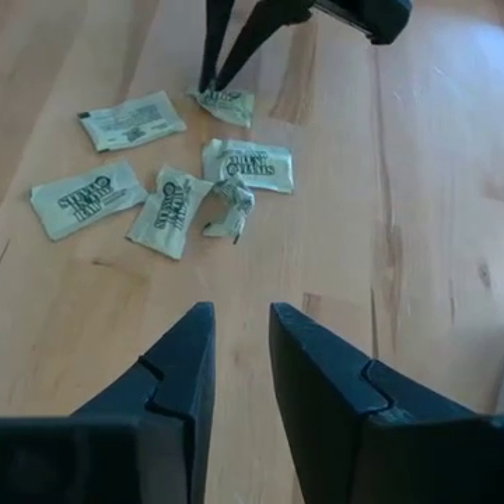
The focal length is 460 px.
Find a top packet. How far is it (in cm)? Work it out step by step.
Pixel: (256, 161)
Endpoints: (201, 157), (291, 171)
Size in pixels = √((291 − 201)² + (171 − 157)²) = 91 px
Real size ≈ 6.1 cm
Depth = focal length × real size ÷ size in pixels = 460 × 6.1 ÷ 91 = 30.8 cm
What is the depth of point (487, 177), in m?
0.346
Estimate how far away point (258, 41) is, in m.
0.292
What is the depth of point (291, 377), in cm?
8.9
